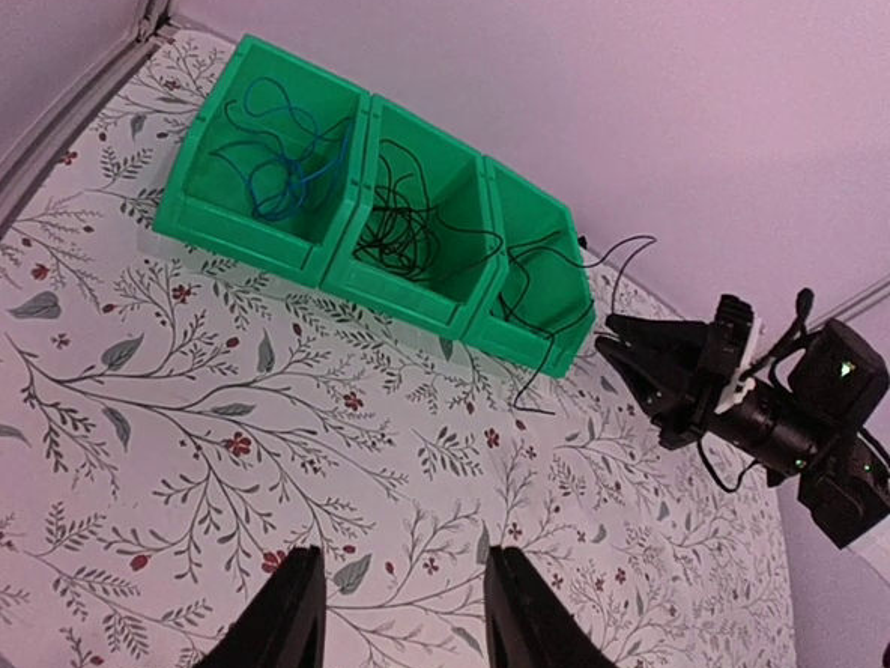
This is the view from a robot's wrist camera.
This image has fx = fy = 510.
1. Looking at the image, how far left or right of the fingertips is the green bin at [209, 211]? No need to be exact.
Left: 13 cm.
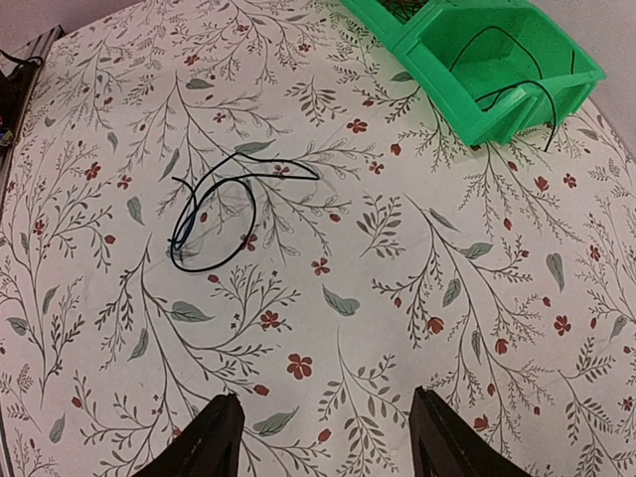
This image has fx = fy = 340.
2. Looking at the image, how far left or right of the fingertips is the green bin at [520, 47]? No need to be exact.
Right: 23 cm.
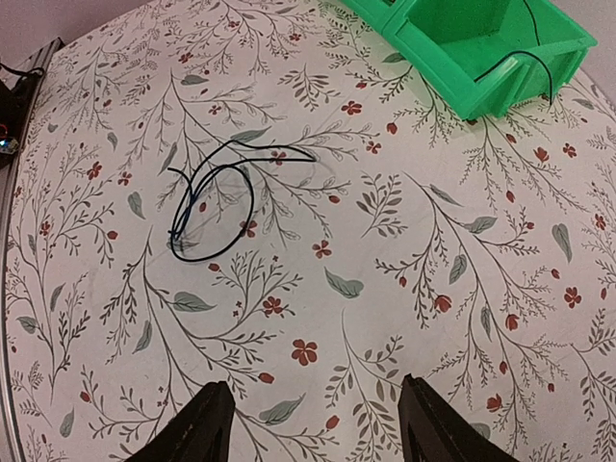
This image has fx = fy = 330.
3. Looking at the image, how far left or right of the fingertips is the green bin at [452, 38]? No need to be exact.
Right: 15 cm.
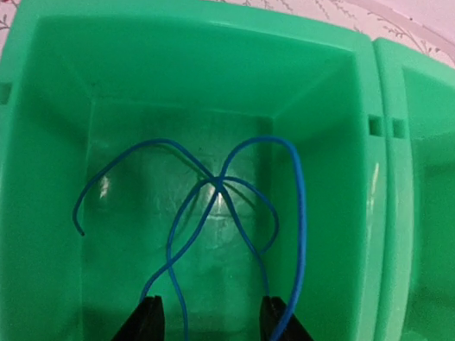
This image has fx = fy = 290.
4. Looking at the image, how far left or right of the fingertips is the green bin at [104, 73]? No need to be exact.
Left: 4 cm.
